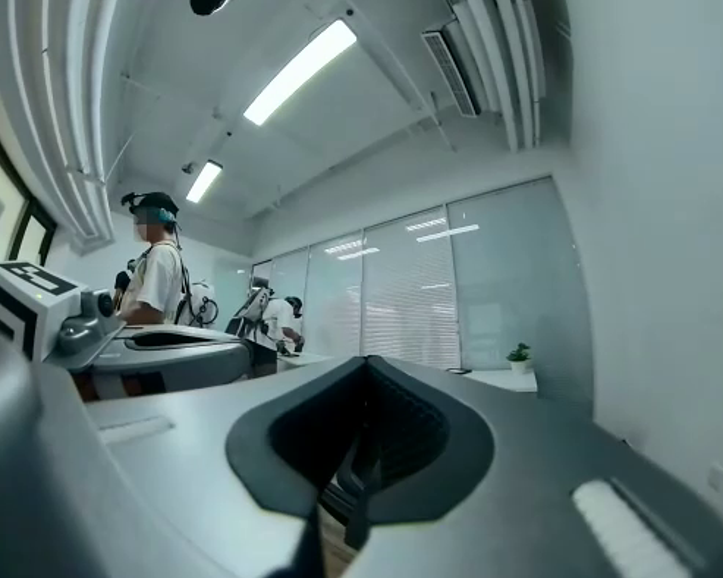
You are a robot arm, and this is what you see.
Between point [380, 307] and point [509, 184], the more distant from the lens is point [380, 307].
Along the camera's viewing axis, point [345, 339] is 2.95m out.
Seen from the camera, point [436, 332] lies at a depth of 2.19m.
The range offset of point [181, 132] beyond point [490, 225] is 0.31m.
The camera's distance to point [308, 167] comes out to 3.29m.
Between point [509, 184] and point [436, 332], the distance is 1.71m.
The segment joining point [380, 307] and point [345, 339] has a length of 0.69m.
The vector from point [181, 132] to point [308, 167] has a length of 2.13m.
